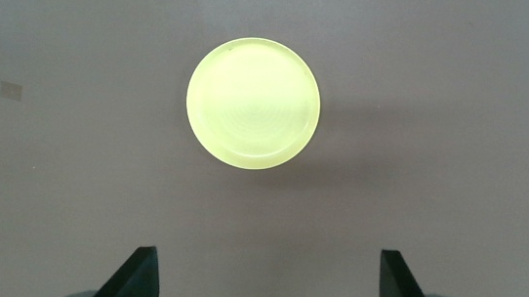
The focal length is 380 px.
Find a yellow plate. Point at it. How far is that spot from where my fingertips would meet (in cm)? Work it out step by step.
Where the fingertips would meet: pixel (272, 257), depth ≈ 16.4 cm
Yellow plate: pixel (252, 96), depth ≈ 53.9 cm
Ahead = object depth - fingertip depth = 53.9 - 16.4 = 37.5 cm
Right of the fingertips ≈ -5.3 cm
Down from the fingertips ≈ -9.3 cm
Distance = √(ahead² + right² + down²) = √(37.5² + (-5.3)² + (-9.3)²) = 39.0 cm
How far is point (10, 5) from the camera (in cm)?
51.6
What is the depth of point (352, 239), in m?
0.58
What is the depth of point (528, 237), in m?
0.58
